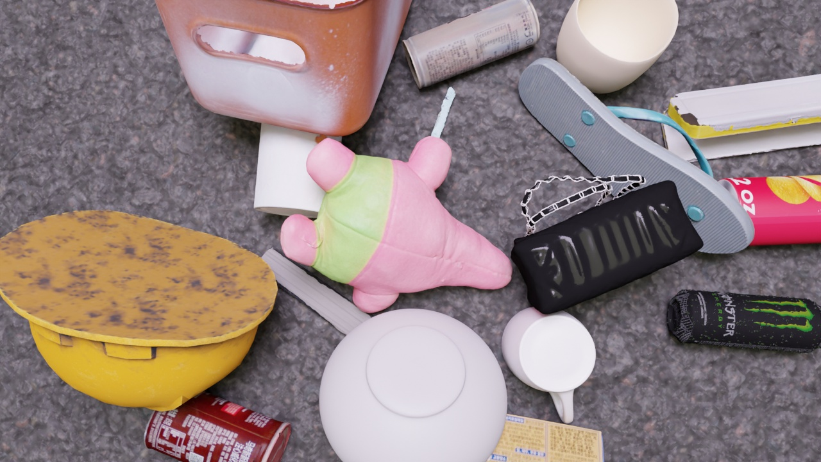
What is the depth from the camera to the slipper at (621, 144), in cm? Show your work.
Edges: (521, 76), (749, 245)
Physical size parallel to the image plane ≈ 28.3 cm
Size in the image = √((749 − 521)² + (245 − 76)²) = 284 px
Focal length ≈ 590 px
Depth = focal length × physical size ÷ size in the image = 590 × 28.3 ÷ 284 = 58.8 cm
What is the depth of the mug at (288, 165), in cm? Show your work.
Edges: (286, 128), (286, 216)
Physical size parallel to the image plane ≈ 9.0 cm
Size in the image = 216 − 128 = 88 px
Depth = focal length × physical size ÷ size in the image = 590 × 9.0 ÷ 88 = 60.3 cm
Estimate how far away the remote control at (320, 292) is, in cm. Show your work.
Edges: (261, 256), (357, 325)
Physical size parallel to the image plane ≈ 12.4 cm
Size in the image = √((357 − 261)² + (325 − 256)²) = 118 px
Depth = focal length × physical size ÷ size in the image = 590 × 12.4 ÷ 118 = 62.0 cm
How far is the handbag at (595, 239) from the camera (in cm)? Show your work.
Edges: (524, 284), (688, 217)
Physical size parallel to the image plane ≈ 16.7 cm
Size in the image = √((688 − 524)² + (284 − 217)²) = 177 px
Depth = focal length × physical size ÷ size in the image = 590 × 16.7 ÷ 177 = 55.7 cm
